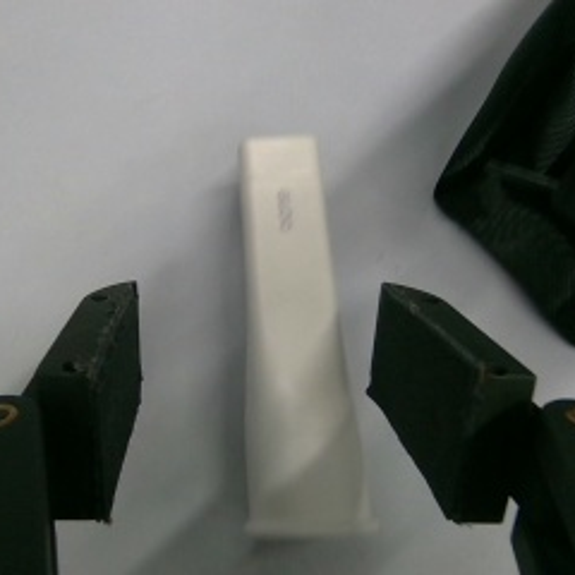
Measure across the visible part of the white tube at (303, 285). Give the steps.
Actual size ≈ 8.9 cm
Opposite edges: (300, 137), (310, 535)
Size in the image = √((310 − 300)² + (535 − 137)²) = 398 px
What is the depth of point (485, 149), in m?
0.120
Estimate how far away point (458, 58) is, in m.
0.157
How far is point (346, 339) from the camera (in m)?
0.132
